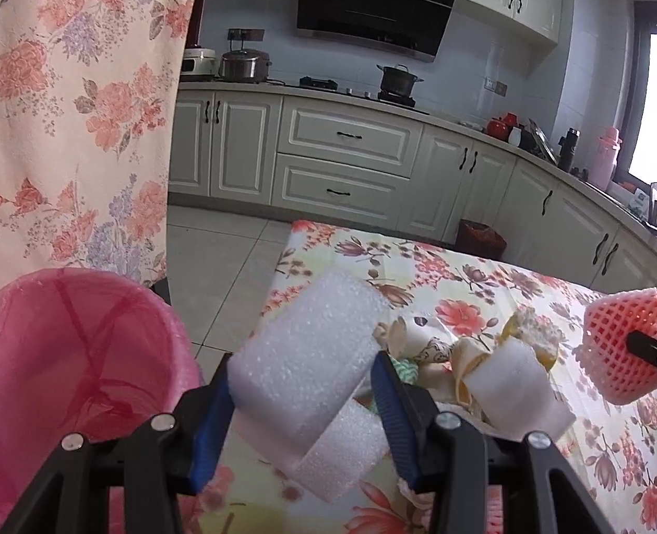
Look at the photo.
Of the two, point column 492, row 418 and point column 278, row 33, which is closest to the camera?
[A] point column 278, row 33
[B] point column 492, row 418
B
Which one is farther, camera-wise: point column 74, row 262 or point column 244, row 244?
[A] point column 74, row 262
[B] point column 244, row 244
B
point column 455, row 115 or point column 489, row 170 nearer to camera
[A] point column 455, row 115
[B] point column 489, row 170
B
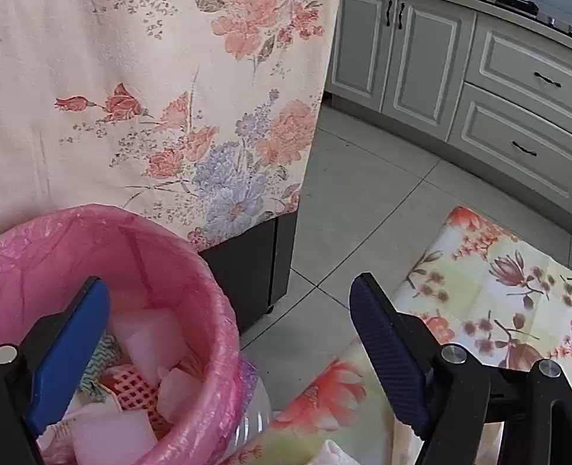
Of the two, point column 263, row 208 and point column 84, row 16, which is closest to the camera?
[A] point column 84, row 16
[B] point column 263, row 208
A
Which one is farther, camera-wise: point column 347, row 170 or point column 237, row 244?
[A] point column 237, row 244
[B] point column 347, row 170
B
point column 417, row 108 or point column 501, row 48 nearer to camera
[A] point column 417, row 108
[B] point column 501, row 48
B
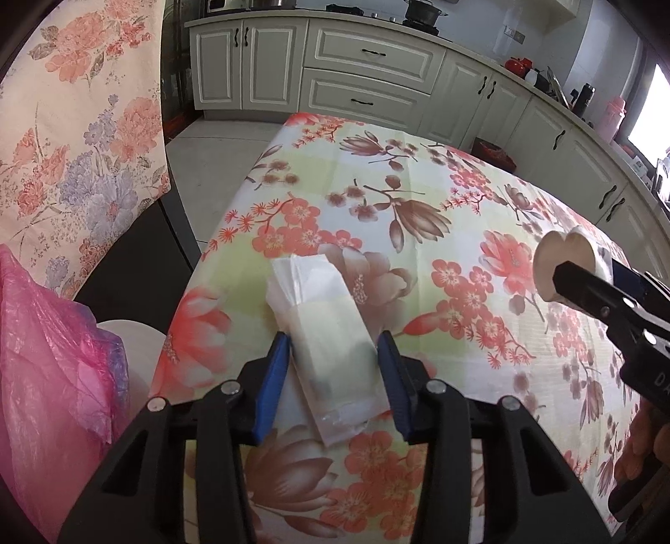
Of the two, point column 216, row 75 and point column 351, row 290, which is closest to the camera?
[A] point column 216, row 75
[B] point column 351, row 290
B
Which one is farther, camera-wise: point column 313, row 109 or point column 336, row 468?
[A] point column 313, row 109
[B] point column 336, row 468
A
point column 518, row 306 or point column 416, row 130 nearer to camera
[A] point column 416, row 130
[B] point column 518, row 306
B
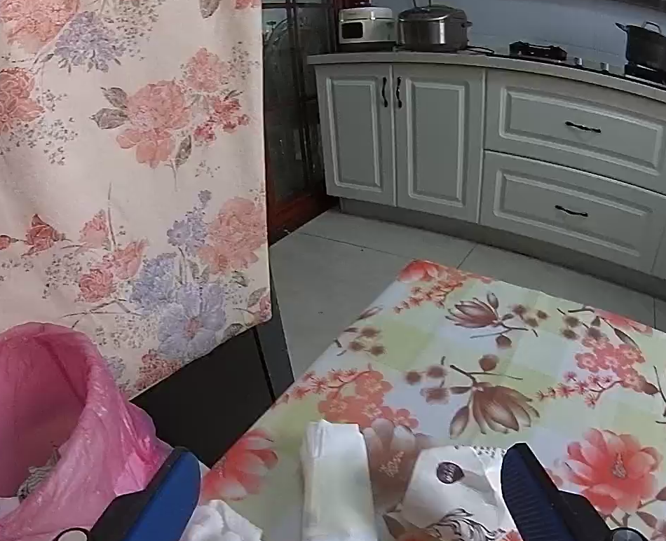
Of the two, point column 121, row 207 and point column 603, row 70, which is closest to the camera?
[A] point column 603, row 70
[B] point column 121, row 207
B
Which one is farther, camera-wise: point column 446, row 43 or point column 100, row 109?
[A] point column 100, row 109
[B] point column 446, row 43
B
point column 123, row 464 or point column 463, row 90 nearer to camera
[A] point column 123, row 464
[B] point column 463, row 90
A
